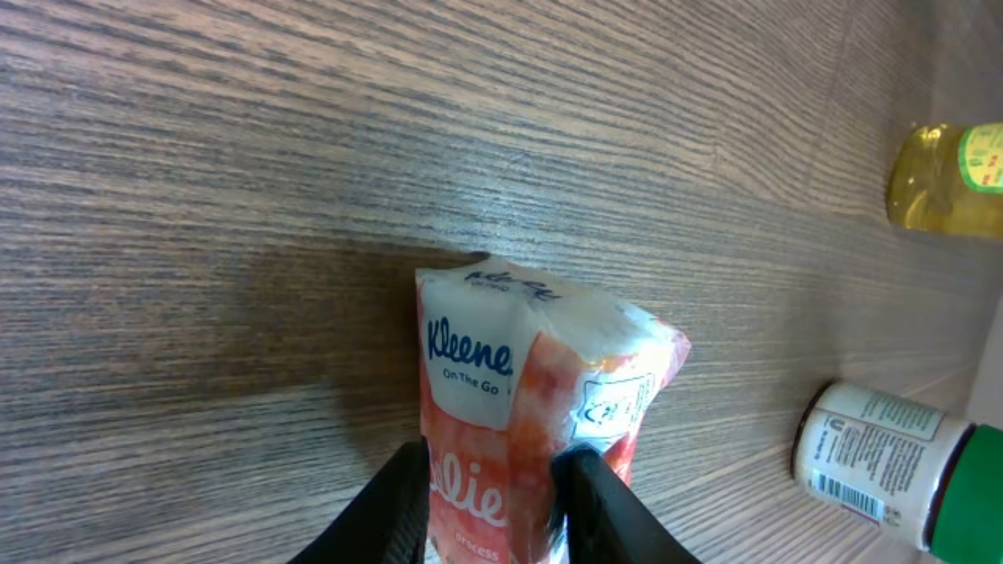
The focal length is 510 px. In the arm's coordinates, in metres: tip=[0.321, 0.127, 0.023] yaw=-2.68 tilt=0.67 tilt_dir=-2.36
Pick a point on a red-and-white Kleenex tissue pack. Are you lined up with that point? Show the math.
Red-and-white Kleenex tissue pack: at (552, 359)
Going straight down, the gripper lands at: (495, 467)
Offset right in the image: about 0.001 m
Offset up in the image: about 0.025 m
Image right, in the arm's axes = (cos(yaw), sin(yaw)) = (cos(-2.68), sin(-2.68)) = (-0.895, -0.445)
Image up, in the arm's axes = (-sin(yaw), cos(yaw)) = (0.445, -0.895)
Move = offset right * image right + offset up * image up = 0.001 * (-0.895, -0.445) + 0.025 * (0.445, -0.895) = (0.010, -0.023) m
Target = tip + move = (0.321, 0.127) + (0.010, -0.023) = (0.331, 0.104) m
Distance to move = sqrt(0.010^2 + (-0.023)^2) = 0.025 m
Lined up (within 0.02 m)? 0.025 >= 0.02, so no
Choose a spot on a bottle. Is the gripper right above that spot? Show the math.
Bottle: at (945, 188)
Going straight down, the gripper lands at: (495, 467)
Offset right in the image: about 0.291 m
Offset up in the image: about 0.043 m
Image right, in the arm's axes = (cos(yaw), sin(yaw)) = (cos(-2.68), sin(-2.68)) = (-0.895, -0.445)
Image up, in the arm's axes = (-sin(yaw), cos(yaw)) = (0.445, -0.895)
Move = offset right * image right + offset up * image up = 0.291 * (-0.895, -0.445) + 0.043 * (0.445, -0.895) = (-0.241, -0.168) m
Target = tip + move = (0.321, 0.127) + (-0.241, -0.168) = (0.080, -0.041) m
Distance to move = sqrt((-0.241)^2 + (-0.168)^2) = 0.294 m
Lined up (within 0.02 m)? 0.294 >= 0.02, so no
